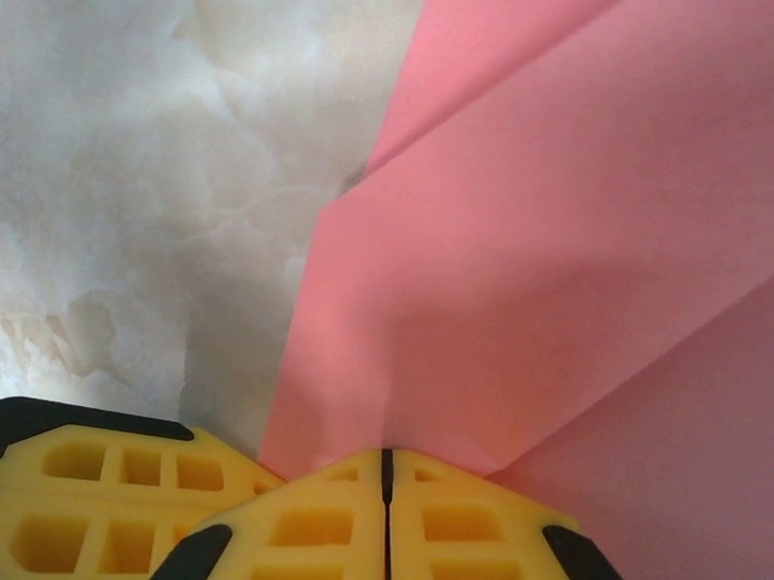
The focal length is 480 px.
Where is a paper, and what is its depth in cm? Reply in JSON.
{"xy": [562, 230], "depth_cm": 6.9}
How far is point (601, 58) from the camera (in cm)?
6.3
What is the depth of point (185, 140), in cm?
10.7
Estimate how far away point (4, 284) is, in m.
0.169
